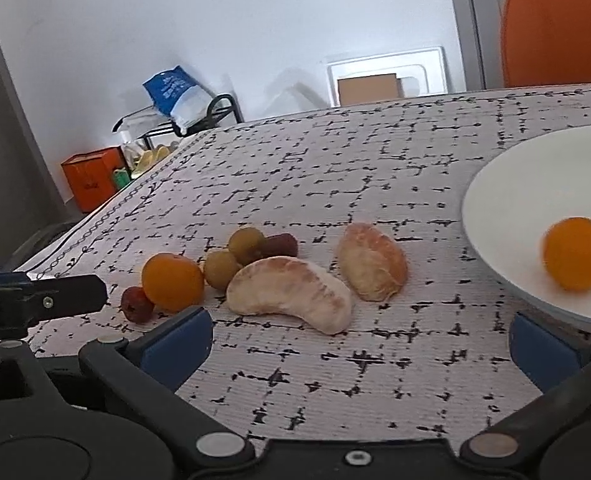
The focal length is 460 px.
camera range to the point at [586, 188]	26 centimeters.
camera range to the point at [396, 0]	152 centimeters.
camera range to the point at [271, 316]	28 centimeters.
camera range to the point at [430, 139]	42 centimeters.
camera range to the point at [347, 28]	165 centimeters.
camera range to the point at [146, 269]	30 centimeters.
